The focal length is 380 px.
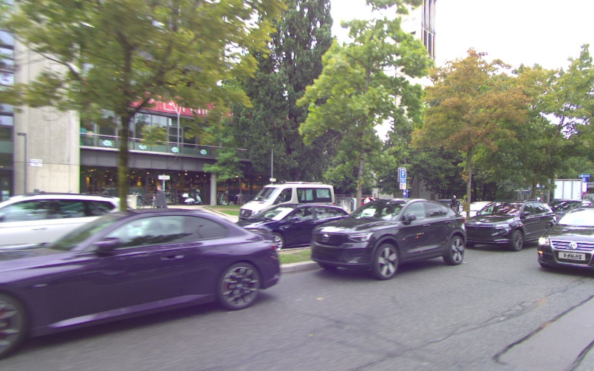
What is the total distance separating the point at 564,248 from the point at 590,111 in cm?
1115

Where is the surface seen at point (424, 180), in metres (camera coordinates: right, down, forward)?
(20.56, -0.75, 59.48)

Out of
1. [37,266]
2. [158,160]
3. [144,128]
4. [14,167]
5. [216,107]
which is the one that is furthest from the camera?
[158,160]

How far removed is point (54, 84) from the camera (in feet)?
20.5

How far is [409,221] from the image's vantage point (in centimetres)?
783

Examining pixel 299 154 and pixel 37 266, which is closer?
pixel 37 266

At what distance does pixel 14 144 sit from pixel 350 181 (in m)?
31.4

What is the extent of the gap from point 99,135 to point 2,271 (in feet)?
94.9

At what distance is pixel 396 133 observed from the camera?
53.4 meters

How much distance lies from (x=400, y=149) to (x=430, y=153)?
11.8m

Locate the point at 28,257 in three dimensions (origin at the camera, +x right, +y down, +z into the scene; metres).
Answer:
(-2.70, 0.70, 3.92)

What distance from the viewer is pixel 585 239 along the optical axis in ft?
24.1

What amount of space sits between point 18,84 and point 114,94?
142 centimetres

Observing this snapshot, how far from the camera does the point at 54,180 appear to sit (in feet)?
87.4

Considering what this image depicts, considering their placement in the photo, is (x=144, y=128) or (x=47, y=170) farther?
(x=47, y=170)

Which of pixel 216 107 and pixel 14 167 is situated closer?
pixel 216 107

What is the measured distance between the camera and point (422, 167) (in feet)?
167

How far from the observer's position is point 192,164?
111ft

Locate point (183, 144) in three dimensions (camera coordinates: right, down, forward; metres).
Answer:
(-10.89, -3.80, 37.01)

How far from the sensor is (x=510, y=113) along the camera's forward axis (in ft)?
45.3

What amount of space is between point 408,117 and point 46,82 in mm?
8579

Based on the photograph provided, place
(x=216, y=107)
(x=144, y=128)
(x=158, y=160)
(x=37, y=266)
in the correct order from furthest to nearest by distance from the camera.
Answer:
(x=158, y=160), (x=144, y=128), (x=216, y=107), (x=37, y=266)

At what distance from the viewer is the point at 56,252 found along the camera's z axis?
4213 millimetres
